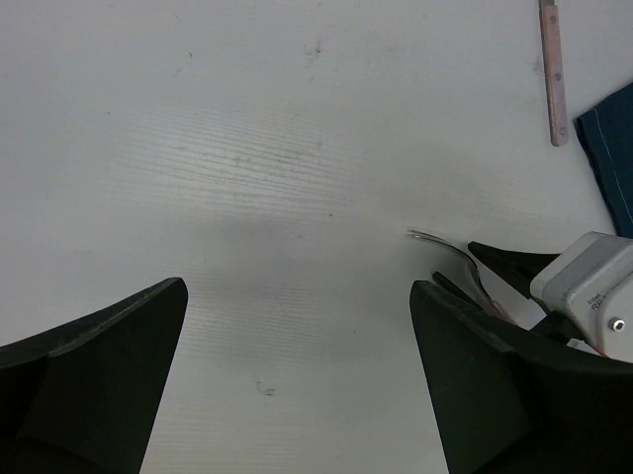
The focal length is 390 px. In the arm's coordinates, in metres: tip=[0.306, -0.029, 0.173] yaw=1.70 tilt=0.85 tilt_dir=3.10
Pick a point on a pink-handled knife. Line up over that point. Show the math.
Pink-handled knife: at (552, 54)
Going straight down, the gripper lands at: (268, 255)
Offset right in the picture: about 0.234 m
Offset up in the picture: about 0.167 m
Picture right, in the arm's axes = (cos(yaw), sin(yaw)) = (cos(1.70), sin(1.70)) = (-0.129, 0.992)
Picture up, in the arm's axes = (-sin(yaw), cos(yaw)) = (-0.992, -0.129)
Move = offset right * picture right + offset up * picture up = 0.234 * (-0.129, 0.992) + 0.167 * (-0.992, -0.129) = (-0.196, 0.211) m
Goal = tip + move = (0.306, -0.029) + (-0.196, 0.211) = (0.110, 0.182) m
Length of the move = sqrt((-0.196)^2 + 0.211^2) = 0.288 m
Lined up before moving (within 0.02 m)? 0.288 >= 0.02, so no
